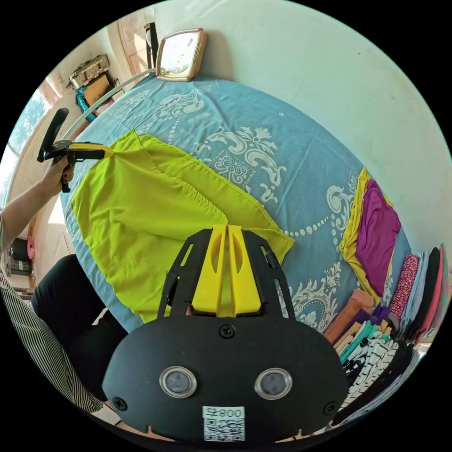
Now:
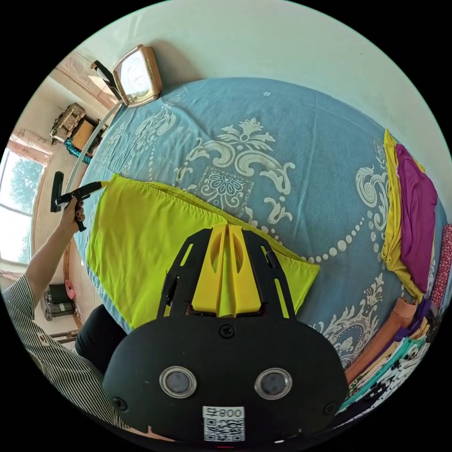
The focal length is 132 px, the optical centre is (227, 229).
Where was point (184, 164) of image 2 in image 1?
[204, 142]
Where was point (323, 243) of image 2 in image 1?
[296, 224]
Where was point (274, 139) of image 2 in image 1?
[277, 148]
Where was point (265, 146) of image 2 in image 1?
[269, 150]
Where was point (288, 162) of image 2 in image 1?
[282, 166]
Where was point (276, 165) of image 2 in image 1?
[273, 164]
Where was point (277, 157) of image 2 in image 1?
[276, 160]
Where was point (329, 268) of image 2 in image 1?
[298, 243]
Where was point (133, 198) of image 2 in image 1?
[148, 153]
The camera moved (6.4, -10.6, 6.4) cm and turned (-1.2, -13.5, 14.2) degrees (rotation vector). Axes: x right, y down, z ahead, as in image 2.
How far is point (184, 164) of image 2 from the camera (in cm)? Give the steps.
Match in image 1: (204, 142)
Lens distortion: too large to triangulate
Estimated depth ≈ 33.6 cm
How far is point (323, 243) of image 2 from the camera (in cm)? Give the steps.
Match in image 1: (296, 224)
Lens distortion: too large to triangulate
Estimated depth ≈ 22.5 cm
